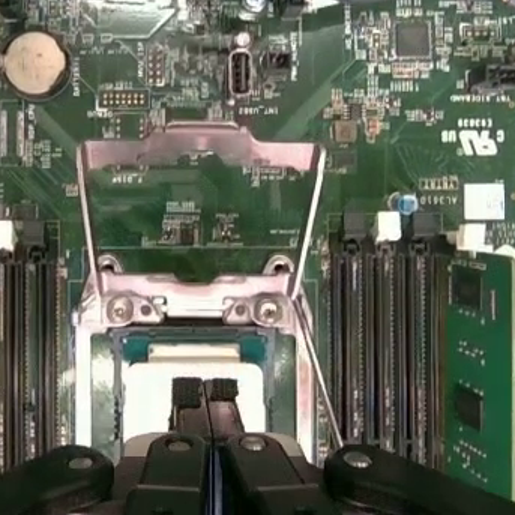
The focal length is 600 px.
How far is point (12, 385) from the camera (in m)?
0.190
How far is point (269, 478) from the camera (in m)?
0.099
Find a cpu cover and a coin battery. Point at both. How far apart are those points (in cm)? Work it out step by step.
Cpu cover: pixel (198, 141), depth: about 19.3 cm
Coin battery: pixel (35, 63), depth: about 18.9 cm
Offset across the image: about 5.8 cm
Depth offset = 19.3 - 18.9 = 0.4 cm
Distance = sqrt(offset across the image^2 + depth offset^2) = sqrt(5.8^2 + 0.4^2) = 5.8 cm
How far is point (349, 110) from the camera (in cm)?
19.3
